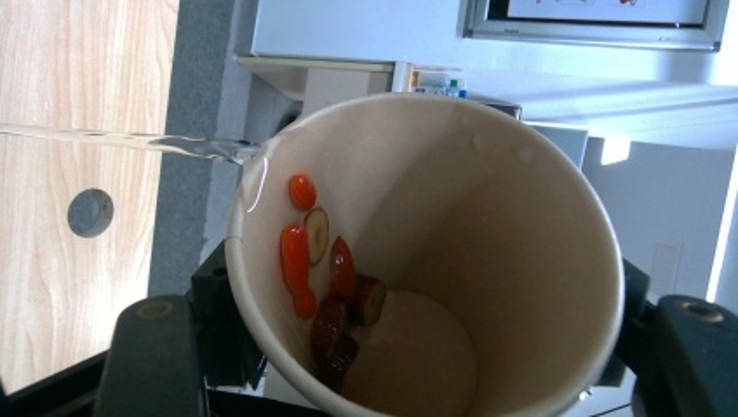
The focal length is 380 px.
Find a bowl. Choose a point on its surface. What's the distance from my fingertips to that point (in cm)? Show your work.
Where the fingertips would meet: pixel (397, 230), depth ≈ 11.2 cm
Bowl: pixel (467, 214), depth ≈ 11.6 cm
Ahead = object depth - fingertip depth = 11.6 - 11.2 = 0.4 cm
Right of the fingertips ≈ 2.2 cm
Down from the fingertips ≈ -0.5 cm
Total distance = √(ahead² + right² + down²) = √(0.4² + 2.2² + (-0.5)²) = 2.3 cm
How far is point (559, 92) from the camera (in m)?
1.488
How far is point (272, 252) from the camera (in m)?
0.084
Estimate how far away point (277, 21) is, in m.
1.521
